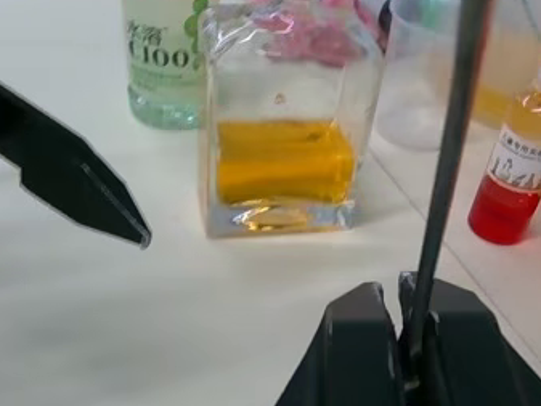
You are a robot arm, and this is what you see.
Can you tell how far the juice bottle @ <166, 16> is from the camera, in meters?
0.409
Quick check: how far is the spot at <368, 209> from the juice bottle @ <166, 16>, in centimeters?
17.5
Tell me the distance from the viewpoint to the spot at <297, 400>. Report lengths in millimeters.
69
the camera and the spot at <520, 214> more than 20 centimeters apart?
Yes.
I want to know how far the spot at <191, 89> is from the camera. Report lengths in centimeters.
43.9
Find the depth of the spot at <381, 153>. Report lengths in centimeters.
46.5
